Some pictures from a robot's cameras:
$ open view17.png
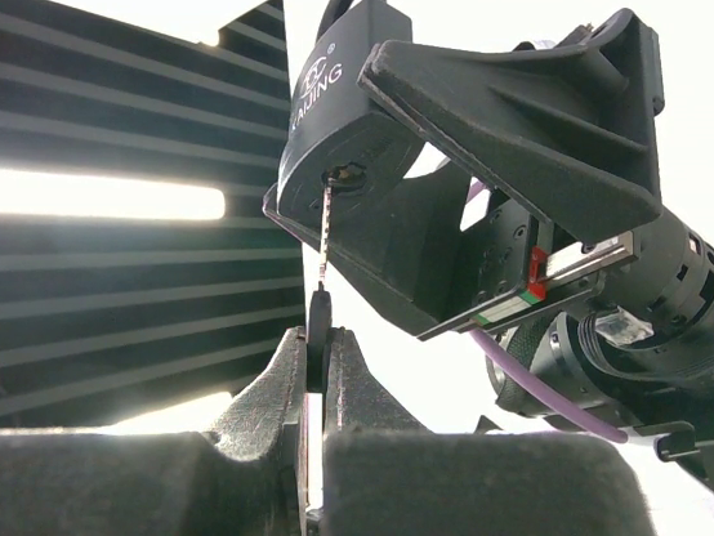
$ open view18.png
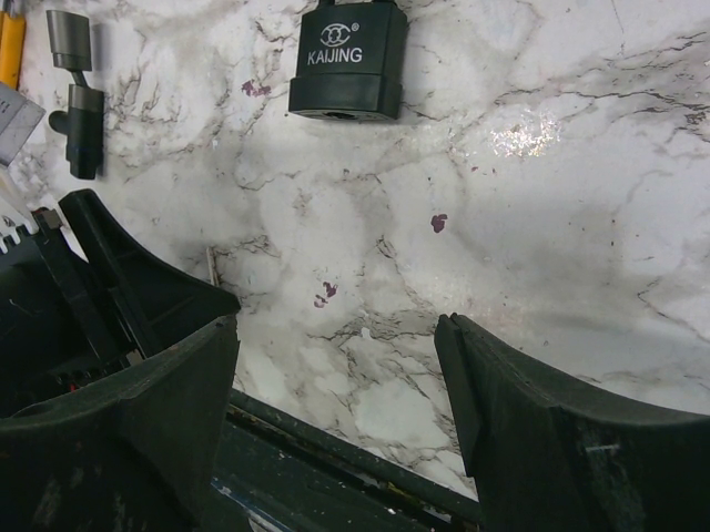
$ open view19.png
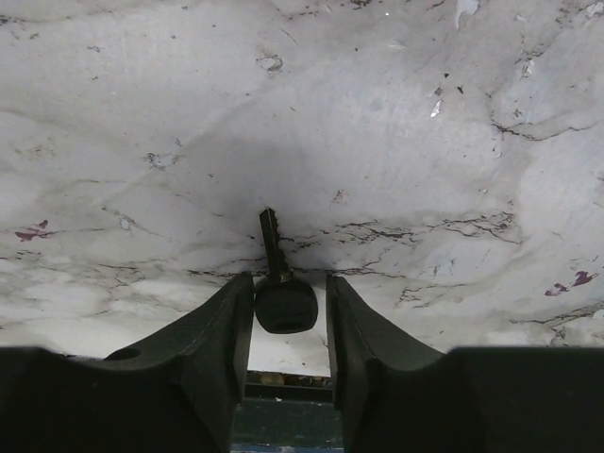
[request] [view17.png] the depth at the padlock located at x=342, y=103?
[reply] The camera is 0.133m from the padlock located at x=342, y=103.
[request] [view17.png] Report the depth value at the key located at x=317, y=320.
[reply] I'd say 0.132m.
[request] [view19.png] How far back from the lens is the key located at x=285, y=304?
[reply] About 0.150m.
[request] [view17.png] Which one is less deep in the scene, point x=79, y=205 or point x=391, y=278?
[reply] Point x=391, y=278 is nearer the lens.
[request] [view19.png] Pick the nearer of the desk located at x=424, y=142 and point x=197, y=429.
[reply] It's point x=197, y=429.
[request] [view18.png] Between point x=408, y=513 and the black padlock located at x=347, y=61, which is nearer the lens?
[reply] The black padlock located at x=347, y=61 is nearer.
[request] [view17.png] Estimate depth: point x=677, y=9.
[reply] Depth: 0.613m.
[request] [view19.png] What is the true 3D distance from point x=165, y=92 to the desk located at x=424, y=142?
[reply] Estimated: 0.079m.
